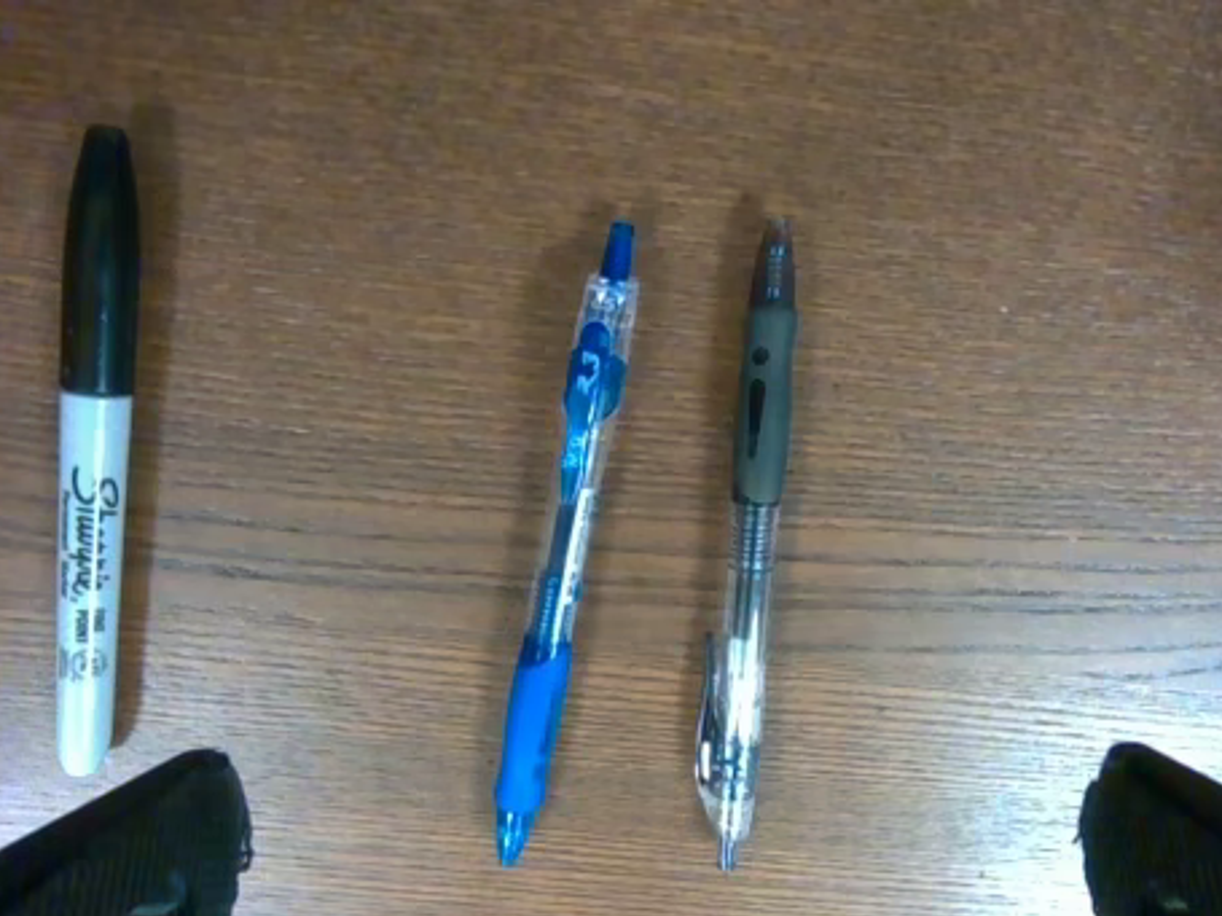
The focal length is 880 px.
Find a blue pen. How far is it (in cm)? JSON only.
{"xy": [611, 286], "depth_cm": 17.0}
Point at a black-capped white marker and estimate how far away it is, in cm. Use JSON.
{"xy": [98, 299], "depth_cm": 16.6}
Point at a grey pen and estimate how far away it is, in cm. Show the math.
Position in the image: (737, 648)
Edge pixels: (717, 863), (778, 218)
Apparent size = √((778 − 717)² + (863 − 218)²) = 648 px
Physical size ≈ 14.8 cm
Depth = focal length × physical size / apparent size = 880 × 14.8 / 648 = 20.1 cm
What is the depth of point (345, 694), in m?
0.20
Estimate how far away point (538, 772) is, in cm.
19.3
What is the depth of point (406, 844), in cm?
20.6
